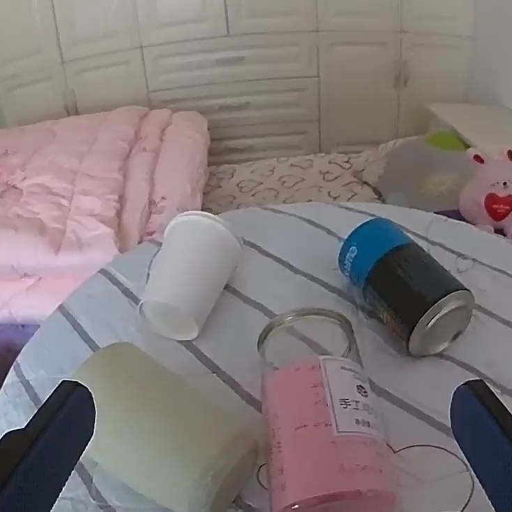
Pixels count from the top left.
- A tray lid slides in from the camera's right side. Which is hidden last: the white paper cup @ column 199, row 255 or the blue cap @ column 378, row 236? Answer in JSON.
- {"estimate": "the white paper cup"}
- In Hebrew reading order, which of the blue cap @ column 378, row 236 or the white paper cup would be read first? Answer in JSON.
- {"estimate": "the blue cap"}
